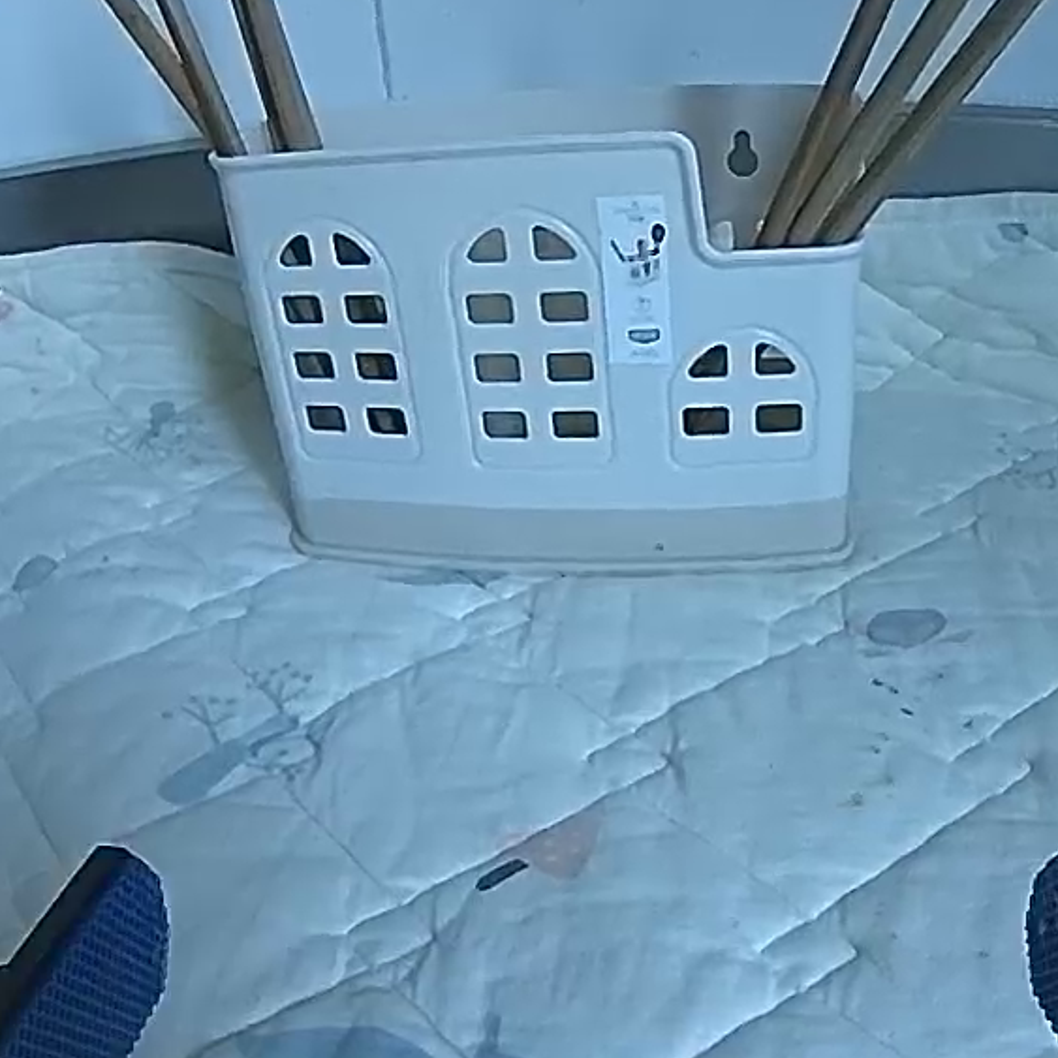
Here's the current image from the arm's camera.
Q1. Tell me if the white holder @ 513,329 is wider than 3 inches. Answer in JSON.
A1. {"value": true}

